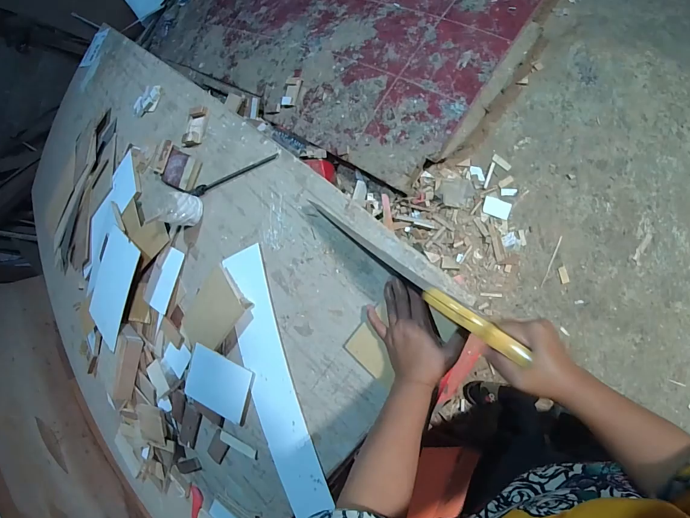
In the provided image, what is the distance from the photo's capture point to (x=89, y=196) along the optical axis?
1.04 metres

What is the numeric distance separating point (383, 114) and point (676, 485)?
50.99 inches

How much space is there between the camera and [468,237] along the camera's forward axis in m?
1.17

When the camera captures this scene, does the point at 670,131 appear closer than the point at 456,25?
Yes

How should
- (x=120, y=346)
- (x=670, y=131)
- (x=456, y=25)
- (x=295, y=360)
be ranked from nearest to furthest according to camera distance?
(x=295, y=360) < (x=120, y=346) < (x=670, y=131) < (x=456, y=25)

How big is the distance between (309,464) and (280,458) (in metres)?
0.06

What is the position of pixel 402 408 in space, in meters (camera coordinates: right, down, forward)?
(0.067, 0.184, 0.428)

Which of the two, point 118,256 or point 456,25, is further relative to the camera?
point 456,25

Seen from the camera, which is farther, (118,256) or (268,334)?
(118,256)

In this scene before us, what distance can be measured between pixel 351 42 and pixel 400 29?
21.0 cm

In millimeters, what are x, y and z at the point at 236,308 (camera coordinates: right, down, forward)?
(-201, 89, 661)

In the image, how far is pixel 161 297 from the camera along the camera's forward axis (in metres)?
0.78

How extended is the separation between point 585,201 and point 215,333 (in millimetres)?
1117

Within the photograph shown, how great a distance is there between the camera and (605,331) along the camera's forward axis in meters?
0.94

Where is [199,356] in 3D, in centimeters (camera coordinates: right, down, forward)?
(-29.3, 18.6, 68.0)

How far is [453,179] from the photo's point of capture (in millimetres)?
1195

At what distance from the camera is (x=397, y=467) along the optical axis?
1.231ft

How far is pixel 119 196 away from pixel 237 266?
56.5cm

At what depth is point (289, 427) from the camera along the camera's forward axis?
1.979 feet

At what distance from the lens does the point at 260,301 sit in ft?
2.15

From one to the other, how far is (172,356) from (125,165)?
59.1 centimetres

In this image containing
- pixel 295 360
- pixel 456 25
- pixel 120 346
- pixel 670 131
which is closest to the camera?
pixel 295 360

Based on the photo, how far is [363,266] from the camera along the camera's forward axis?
57.1 cm
